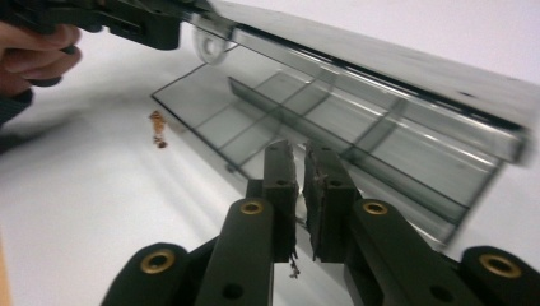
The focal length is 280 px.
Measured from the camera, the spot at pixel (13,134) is 26cm away.
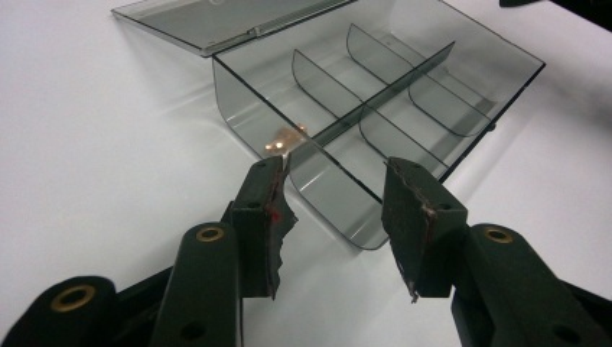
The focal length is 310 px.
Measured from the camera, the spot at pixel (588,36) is 36cm away.
